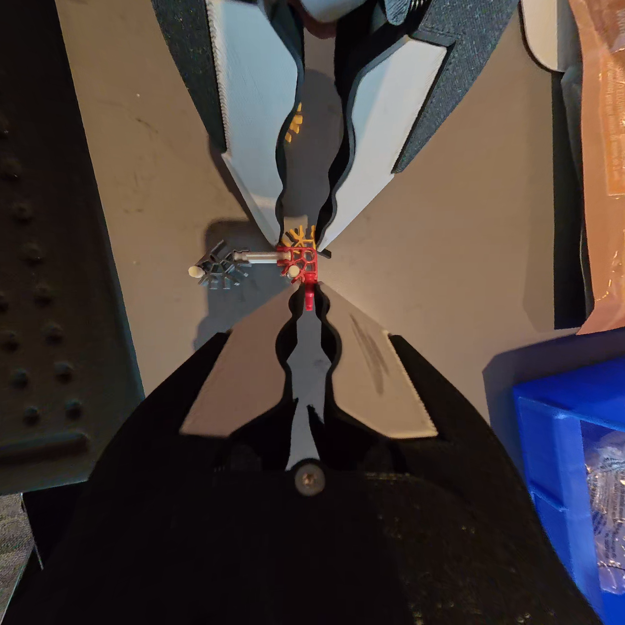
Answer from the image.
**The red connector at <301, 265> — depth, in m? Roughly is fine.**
around 0.16 meters

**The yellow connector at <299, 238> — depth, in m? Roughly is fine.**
around 0.16 meters

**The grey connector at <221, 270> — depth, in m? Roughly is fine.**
around 0.15 meters

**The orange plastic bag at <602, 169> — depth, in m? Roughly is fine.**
around 0.17 meters

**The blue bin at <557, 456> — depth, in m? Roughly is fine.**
around 0.15 meters

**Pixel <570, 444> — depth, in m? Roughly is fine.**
around 0.15 meters

